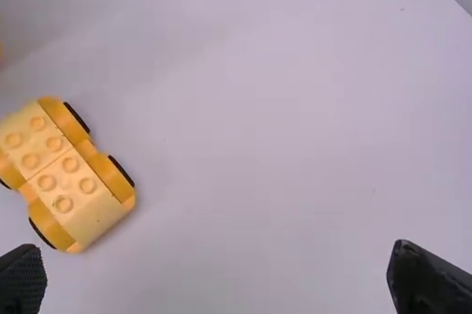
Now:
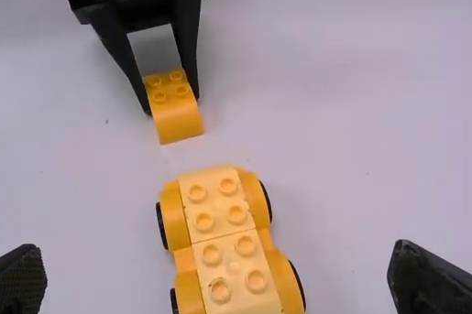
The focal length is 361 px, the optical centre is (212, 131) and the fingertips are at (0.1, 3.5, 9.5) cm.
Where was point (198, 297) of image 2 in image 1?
[49, 215]
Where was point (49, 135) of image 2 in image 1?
out of view
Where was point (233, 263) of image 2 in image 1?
[65, 180]
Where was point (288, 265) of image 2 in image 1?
[108, 160]
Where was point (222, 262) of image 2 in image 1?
[56, 183]
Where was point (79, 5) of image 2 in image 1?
out of view
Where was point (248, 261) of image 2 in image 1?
[76, 174]
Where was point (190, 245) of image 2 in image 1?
[26, 182]
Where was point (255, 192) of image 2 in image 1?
[63, 116]
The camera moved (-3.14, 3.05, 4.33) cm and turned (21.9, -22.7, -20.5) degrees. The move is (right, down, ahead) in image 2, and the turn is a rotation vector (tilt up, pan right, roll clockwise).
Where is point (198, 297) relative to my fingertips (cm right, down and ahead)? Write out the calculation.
In image 1: (49, 215)
Lens distortion: small
Corrected for the turn = (49, 215) rotated by (-21.9, 22.7, 20.5) degrees = (145, 318)
Shift in x = 145 - 198 = -53 px
Pixels from centre = 145 - 212 = -67 px
Depth = (focal length × move right - pixels from centre × move ahead) / shift = (361 × (-3.14) - (-67) × 4.33) / (-53) = (-1133.54 - (-290.11)) / (-53) = -843.43 / (-53) = 15.9 cm
Right of the camera = (x - centre x) × depth / focal length = (198 - 212) × 15.9 / 361 = -0.6 cm
Down from the camera = (y - centre y) × depth / focal length = (297 - 131) × 15.9 / 361 = 7.3 cm
From the fingertips = (right, down, depth) - fingertips = (-0.6, 7.3, 15.9) - (0.1, 3.5, 9.5) = (-0.7, 3.8, 6.4) cm
If I closed now, would that point be between the fingertips? no
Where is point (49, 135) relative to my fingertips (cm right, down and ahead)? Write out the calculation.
In image 1: out of view, so can't triangulate
Depth ≈ 26.0 cm
Right of the camera ≈ -11.9 cm
Down from the camera ≈ 0.3 cm
From the fingertips = (right, down, depth) - fingertips = (-11.9, 0.3, 26.0) - (0.1, 3.5, 9.5) = (-12.0, -3.2, 16.5) cm
If I closed now, would that point be between the fingertips? no
